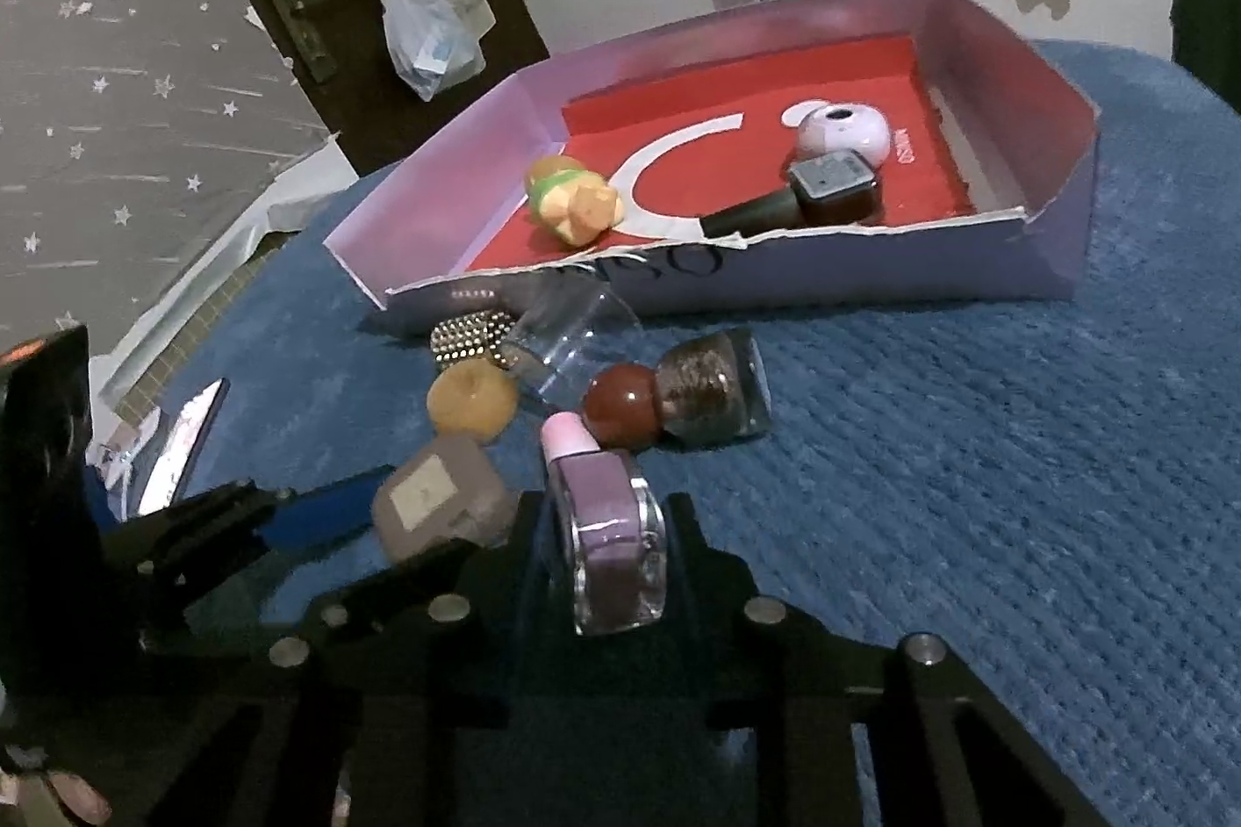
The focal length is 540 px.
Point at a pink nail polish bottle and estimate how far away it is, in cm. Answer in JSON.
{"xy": [604, 501], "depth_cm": 11.5}
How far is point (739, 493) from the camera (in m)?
0.144
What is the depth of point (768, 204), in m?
0.202
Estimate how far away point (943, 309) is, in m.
0.154
